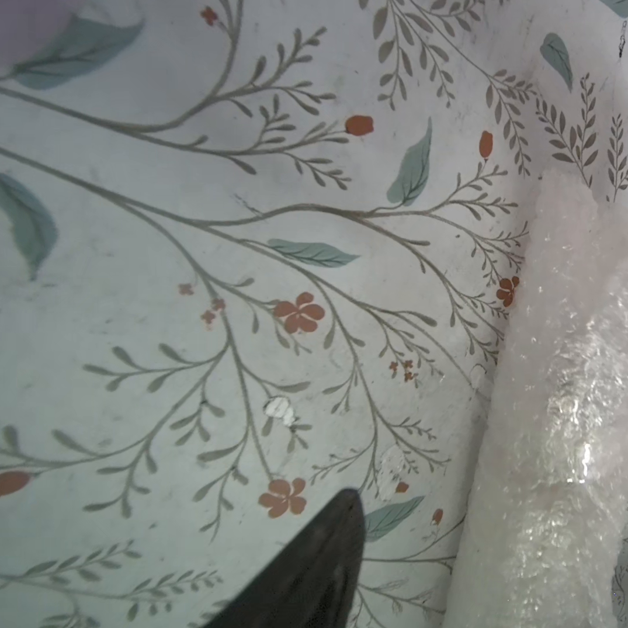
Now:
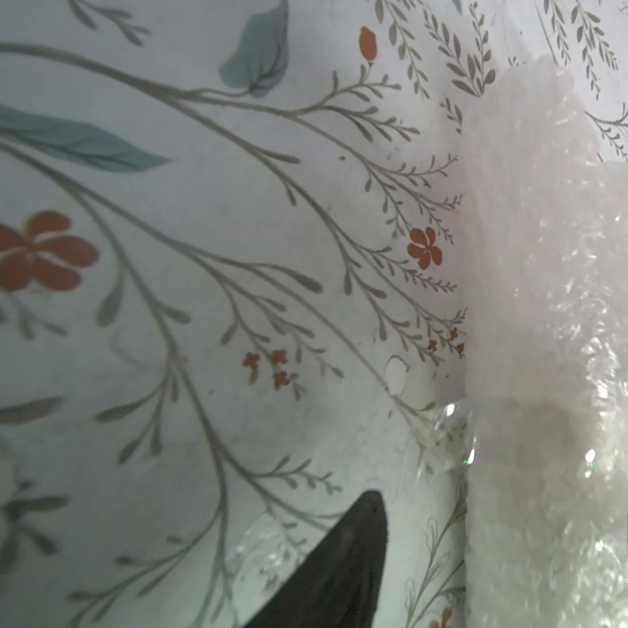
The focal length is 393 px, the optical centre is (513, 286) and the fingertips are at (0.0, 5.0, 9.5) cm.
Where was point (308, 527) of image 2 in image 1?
[416, 454]
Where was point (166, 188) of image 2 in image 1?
[356, 273]
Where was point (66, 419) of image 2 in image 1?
[311, 392]
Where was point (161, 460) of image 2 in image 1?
[349, 413]
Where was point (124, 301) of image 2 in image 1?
[334, 335]
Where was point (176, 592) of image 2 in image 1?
[352, 474]
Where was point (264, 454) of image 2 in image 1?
[397, 415]
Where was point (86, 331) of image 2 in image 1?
[319, 351]
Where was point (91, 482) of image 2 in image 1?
[320, 420]
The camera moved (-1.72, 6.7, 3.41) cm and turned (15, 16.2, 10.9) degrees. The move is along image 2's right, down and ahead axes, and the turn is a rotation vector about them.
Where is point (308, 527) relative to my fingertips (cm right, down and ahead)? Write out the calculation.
In image 1: (416, 454)
Lens distortion: small
Without the rotation = (416, 454) rotated by (-15, -16.2, -10.9) degrees = (311, 661)
Parallax in y = 661 - 527 = 134 px
Pixels from centre = 661 - 286 = 375 px
Depth = (focal length × move down - pixels from centre × move ahead) / parallax = (393 × 6.7 - 375 × 3.41) / 134 = (2633.1 - 1278.75) / 134 = 1354.35 / 134 = 10.1 cm
Right of the camera ≈ -5.2 cm
Down from the camera ≈ 5.8 cm
From the fingertips = (right, down, depth) - fingertips = (-5.2, 5.8, 10.1) - (0.0, 5.0, 9.5) = (-5.2, 0.8, 0.6) cm
Would closing now pinch that exact spot? no
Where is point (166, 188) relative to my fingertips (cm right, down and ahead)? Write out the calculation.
In image 1: (356, 273)
Lens distortion: small
Without the rotation = (356, 273) rotated by (-15, -16.2, -10.9) degrees = (208, 435)
Parallax in y = 435 - 188 = 247 px
Pixels from centre = 435 - 286 = 149 px
Depth = (focal length × move down - pixels from centre × move ahead) / parallax = (393 × 6.7 - 149 × 3.41) / 247 = (2633.1 - 508.09) / 247 = 2125.01 / 247 = 8.6 cm
Right of the camera = (x - centre x) × depth / focal length = (166 - 513) × 8.6 / 393 = -7.6 cm
Down from the camera = (y - centre y) × depth / focal length = (188 - 286) × 8.6 / 393 = -2.1 cm
From the fingertips = (right, down, depth) - fingertips = (-7.6, -2.1, 8.6) - (0.0, 5.0, 9.5) = (-7.6, -7.1, -0.9) cm
Would closing now pinch that exact spot? no
